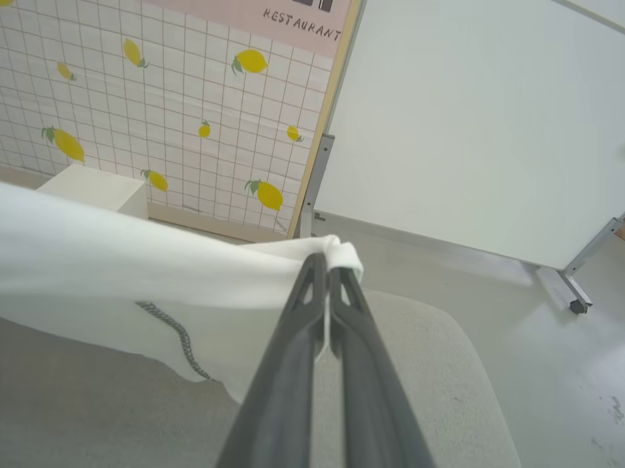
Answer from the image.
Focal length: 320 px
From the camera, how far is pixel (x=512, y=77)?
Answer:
about 89 cm
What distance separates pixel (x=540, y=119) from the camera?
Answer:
about 96 cm
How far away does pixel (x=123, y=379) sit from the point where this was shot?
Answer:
about 33 cm
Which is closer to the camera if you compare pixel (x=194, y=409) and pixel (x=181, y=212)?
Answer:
pixel (x=194, y=409)
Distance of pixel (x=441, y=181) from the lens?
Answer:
about 111 cm
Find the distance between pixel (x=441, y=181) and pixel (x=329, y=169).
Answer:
about 39 cm
